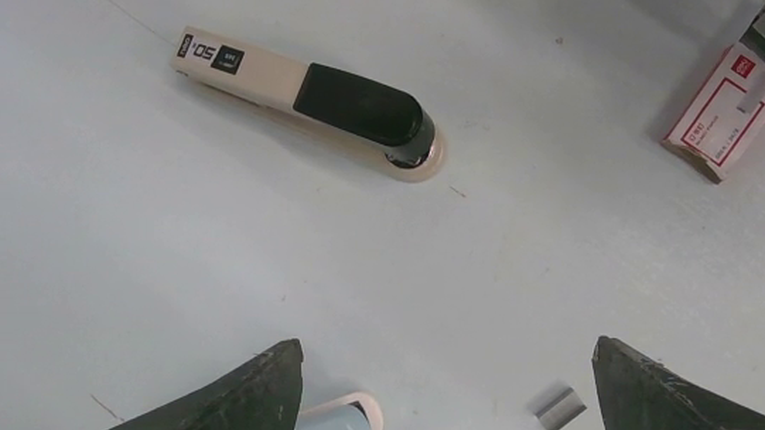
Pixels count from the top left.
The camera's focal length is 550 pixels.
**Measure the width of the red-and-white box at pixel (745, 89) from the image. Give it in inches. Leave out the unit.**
1.5

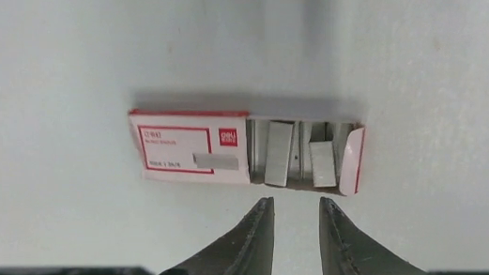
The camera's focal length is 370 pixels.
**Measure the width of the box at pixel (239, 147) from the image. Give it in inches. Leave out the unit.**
1.5

